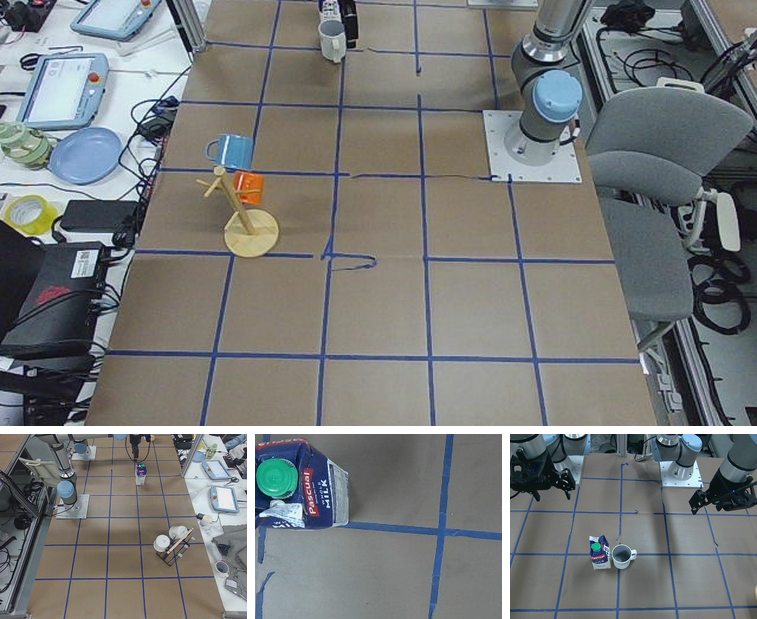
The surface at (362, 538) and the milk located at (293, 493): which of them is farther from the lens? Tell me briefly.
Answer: The more distant is the surface at (362, 538).
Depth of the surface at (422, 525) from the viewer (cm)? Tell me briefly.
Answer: Its depth is about 47.3 cm.
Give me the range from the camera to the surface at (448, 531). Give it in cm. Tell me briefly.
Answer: Close to 47.2 cm.
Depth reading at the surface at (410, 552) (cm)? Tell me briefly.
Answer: That's 47.6 cm.
